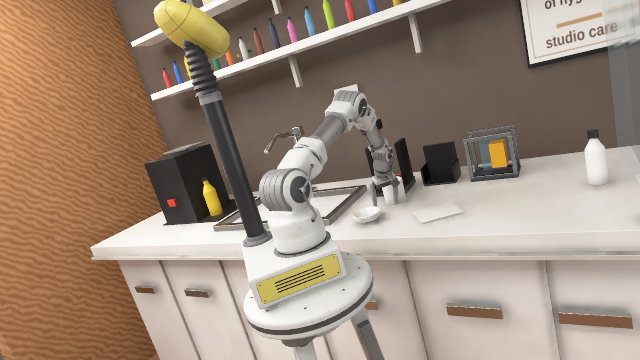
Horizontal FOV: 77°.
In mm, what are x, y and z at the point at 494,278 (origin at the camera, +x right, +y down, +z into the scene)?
(573, 324, 1324)

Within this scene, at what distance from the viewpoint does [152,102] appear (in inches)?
121.40

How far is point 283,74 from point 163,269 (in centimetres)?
132.2

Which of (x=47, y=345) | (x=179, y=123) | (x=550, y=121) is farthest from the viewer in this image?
(x=179, y=123)

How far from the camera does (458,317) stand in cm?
144.1

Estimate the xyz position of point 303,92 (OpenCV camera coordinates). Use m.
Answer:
(-0.099, -0.524, 2.415)

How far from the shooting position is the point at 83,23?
2.723 m

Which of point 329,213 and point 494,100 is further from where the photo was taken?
point 494,100

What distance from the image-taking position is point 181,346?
2.446 meters

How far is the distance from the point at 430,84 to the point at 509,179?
69.1 centimetres

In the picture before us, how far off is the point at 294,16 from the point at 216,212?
118.8 cm

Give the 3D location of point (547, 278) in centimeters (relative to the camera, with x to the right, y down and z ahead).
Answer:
(69.2, 30.0, 122.7)

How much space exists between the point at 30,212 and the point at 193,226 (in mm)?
998

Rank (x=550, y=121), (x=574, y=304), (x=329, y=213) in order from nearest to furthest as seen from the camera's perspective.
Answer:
(x=574, y=304) < (x=329, y=213) < (x=550, y=121)

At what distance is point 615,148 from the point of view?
5.211ft

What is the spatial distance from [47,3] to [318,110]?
185.3cm

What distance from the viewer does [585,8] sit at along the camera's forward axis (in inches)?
63.80

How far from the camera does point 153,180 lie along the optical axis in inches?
91.11

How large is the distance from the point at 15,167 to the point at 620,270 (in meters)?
2.858

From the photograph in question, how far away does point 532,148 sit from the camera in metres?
1.917

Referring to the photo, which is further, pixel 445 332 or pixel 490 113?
pixel 490 113

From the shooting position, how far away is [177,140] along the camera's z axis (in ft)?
10.152

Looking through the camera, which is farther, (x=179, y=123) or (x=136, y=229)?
(x=179, y=123)
